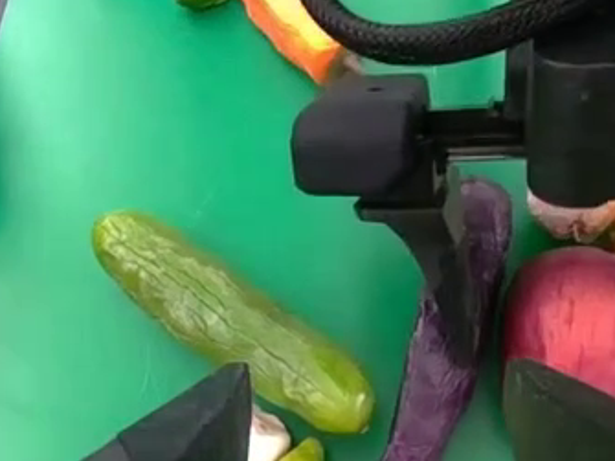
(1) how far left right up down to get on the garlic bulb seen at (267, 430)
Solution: 2.9cm left, 8.6cm down.
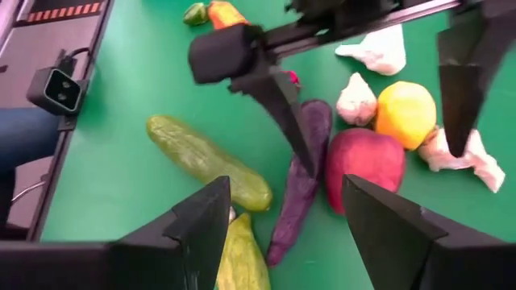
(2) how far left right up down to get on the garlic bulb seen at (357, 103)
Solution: 8.9cm right, 0.2cm up.
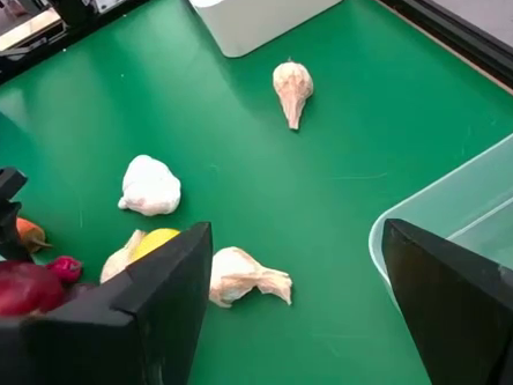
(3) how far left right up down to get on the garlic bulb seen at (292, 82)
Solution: 2.5cm right, 1.0cm up.
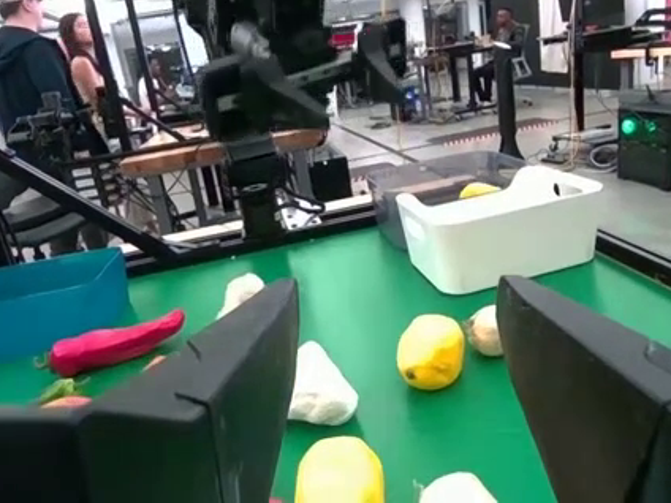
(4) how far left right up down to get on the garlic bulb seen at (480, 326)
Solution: 10.0cm right, 17.5cm down.
